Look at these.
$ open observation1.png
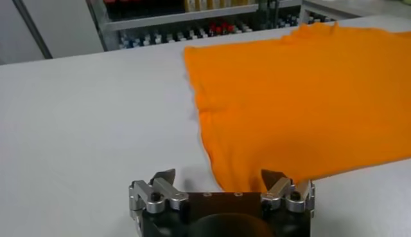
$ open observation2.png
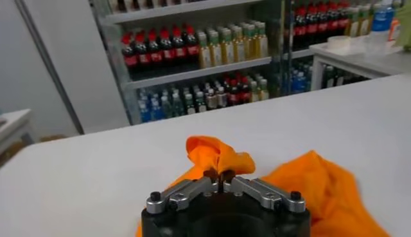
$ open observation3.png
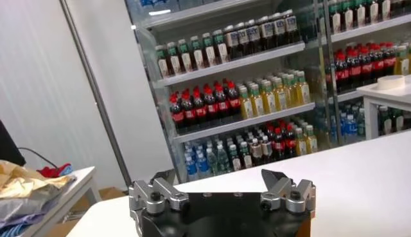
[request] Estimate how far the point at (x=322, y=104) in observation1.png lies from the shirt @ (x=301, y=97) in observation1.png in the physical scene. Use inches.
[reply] Looks like 1.3 inches.
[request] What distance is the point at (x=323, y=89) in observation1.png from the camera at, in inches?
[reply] Roughly 14.5 inches from the viewpoint.
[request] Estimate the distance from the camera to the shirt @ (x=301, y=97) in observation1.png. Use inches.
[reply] I'd say 13.8 inches.
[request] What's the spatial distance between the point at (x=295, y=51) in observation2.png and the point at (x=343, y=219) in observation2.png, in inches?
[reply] Looks like 48.9 inches.
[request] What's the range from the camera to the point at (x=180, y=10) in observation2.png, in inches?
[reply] 43.2 inches.
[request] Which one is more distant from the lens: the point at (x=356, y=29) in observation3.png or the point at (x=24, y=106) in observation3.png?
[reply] Farther: the point at (x=24, y=106) in observation3.png
